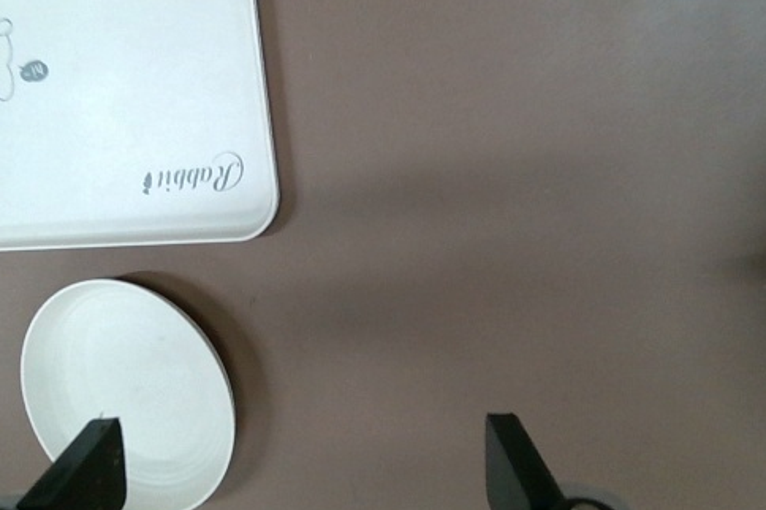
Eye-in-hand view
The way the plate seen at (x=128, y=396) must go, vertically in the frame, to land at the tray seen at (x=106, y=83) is up.
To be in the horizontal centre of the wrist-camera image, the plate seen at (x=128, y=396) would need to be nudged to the right.
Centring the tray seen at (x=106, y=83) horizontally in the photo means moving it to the right.
